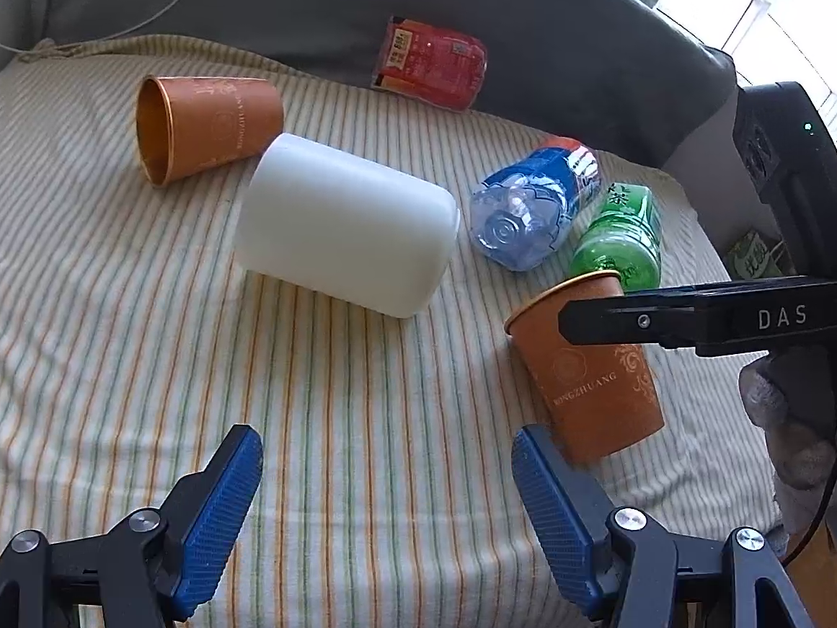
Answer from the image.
Suppose I flip the picture like a mirror. Where does the white cup at pixel <342, 225> land relative to the brown paper cup at pixel <193, 124>: right or left? Left.
If the camera rolled a half turn around its lens axis, which side of the image would the brown paper cup at pixel <193, 124> be on, left or right? Right.
If a sheet slid horizontally across the camera's lens and covered the white cup at pixel <342, 225> before the green tea bottle at pixel <621, 241>, which side did it come in from, left or right? Left.
In pixel coordinates where y counts downward from the top row, which of the white cup at pixel <342, 225> or the brown paper cup at pixel <193, 124> has the smaller y value? The brown paper cup.
Rotate this image 180 degrees: would the green tea bottle at pixel <621, 241> then appear higher than the brown paper cup at pixel <193, 124>? Yes.
